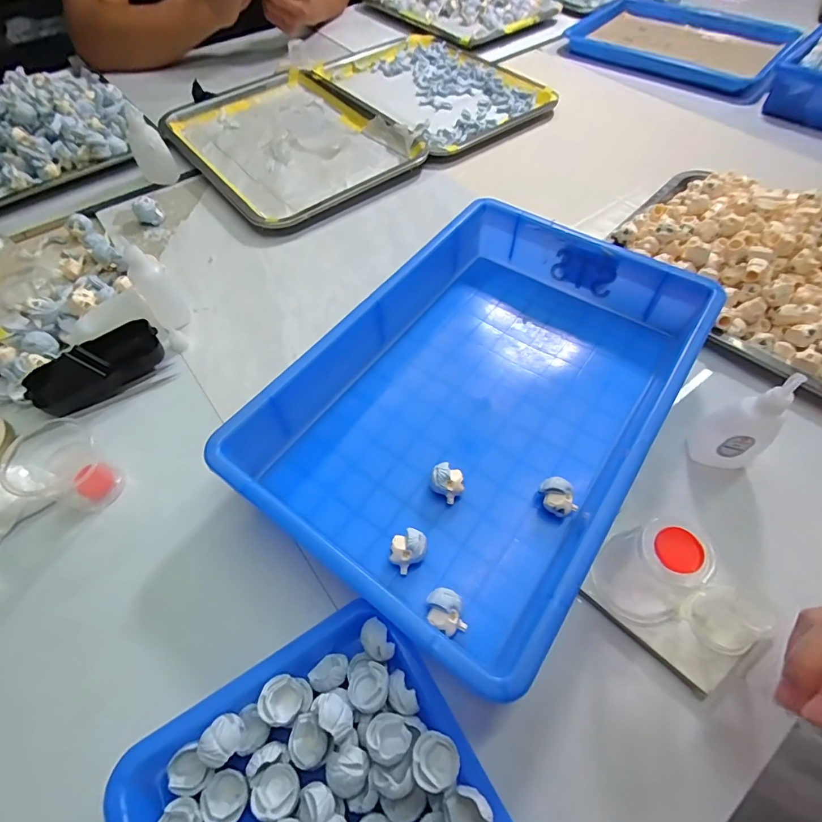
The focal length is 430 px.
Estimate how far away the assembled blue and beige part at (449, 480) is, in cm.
32.7
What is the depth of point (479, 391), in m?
0.321
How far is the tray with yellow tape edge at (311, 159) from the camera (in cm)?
61.6
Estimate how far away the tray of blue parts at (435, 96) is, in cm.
70.5
